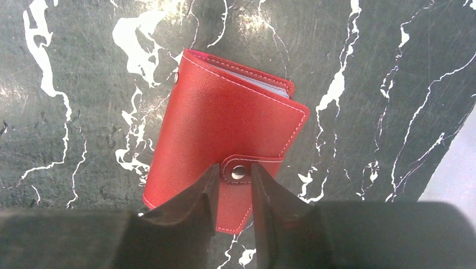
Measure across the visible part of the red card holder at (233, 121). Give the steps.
True span ≈ 7.7 cm
Edges: (161, 125), (280, 164)
Apparent span = √((280 - 161)² + (164 - 125)²) = 125 px
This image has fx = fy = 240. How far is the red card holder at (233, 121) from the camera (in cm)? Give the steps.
Depth = focal length × true span / apparent span = 240 × 7.7 / 125 = 14.8 cm
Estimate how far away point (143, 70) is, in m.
0.146
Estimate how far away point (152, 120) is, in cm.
16.0
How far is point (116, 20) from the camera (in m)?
0.133
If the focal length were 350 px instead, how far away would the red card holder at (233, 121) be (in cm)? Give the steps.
Depth = focal length × true span / apparent span = 350 × 7.7 / 125 = 21.6 cm
